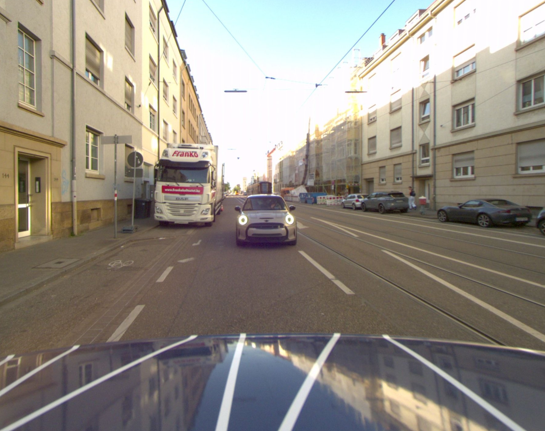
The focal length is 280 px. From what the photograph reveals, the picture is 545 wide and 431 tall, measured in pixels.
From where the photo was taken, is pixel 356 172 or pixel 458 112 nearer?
pixel 458 112

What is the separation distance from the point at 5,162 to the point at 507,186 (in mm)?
21358

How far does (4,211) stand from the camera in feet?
18.9

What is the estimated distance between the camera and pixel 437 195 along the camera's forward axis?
21303 mm

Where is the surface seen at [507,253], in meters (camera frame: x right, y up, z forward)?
(6.03, -0.96, 8.06)

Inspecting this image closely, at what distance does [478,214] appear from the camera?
13.5 m

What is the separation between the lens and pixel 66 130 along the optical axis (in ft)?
26.3

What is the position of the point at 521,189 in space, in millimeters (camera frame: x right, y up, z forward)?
(12459, 1386, 15546)

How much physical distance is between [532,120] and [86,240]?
20427mm

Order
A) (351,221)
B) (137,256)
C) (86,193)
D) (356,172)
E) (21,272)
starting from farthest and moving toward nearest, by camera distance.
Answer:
1. (356,172)
2. (351,221)
3. (86,193)
4. (137,256)
5. (21,272)

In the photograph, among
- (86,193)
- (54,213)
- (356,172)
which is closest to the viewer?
(54,213)

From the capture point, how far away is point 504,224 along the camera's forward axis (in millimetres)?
12657

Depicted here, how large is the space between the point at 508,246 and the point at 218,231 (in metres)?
9.54

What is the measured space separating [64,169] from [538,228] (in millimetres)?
16384

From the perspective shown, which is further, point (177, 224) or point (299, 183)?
point (299, 183)

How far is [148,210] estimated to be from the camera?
15.0 metres

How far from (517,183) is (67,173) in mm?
20482

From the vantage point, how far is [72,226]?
27.4 feet

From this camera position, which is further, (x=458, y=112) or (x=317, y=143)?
(x=317, y=143)

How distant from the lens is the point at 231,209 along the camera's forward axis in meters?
26.8

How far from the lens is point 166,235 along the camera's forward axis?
34.3 feet

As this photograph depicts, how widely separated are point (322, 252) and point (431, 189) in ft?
57.8

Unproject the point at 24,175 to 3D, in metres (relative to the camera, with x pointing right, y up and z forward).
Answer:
(-6.88, 1.09, 6.91)
